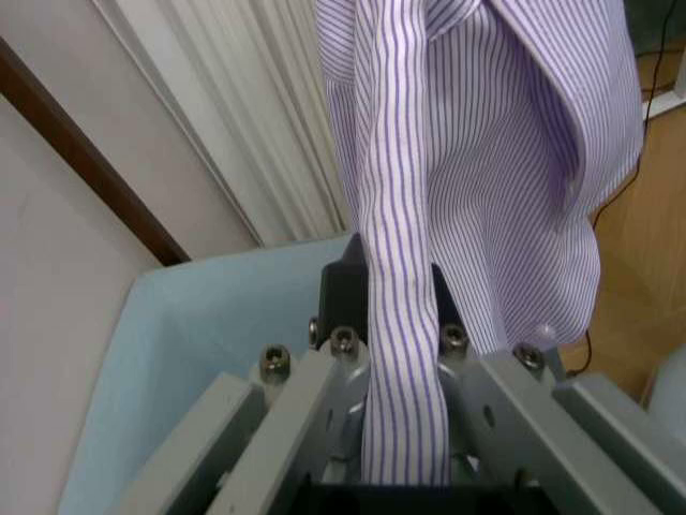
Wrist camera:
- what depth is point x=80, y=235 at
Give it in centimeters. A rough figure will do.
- 62 centimeters.
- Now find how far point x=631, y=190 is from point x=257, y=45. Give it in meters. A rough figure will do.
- 1.19 meters.
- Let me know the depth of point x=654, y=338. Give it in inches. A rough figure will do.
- 36 inches.
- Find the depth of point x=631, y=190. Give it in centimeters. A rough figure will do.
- 110 centimeters.
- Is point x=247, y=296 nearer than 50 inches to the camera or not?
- Yes.
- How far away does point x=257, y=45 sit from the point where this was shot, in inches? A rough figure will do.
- 35 inches.
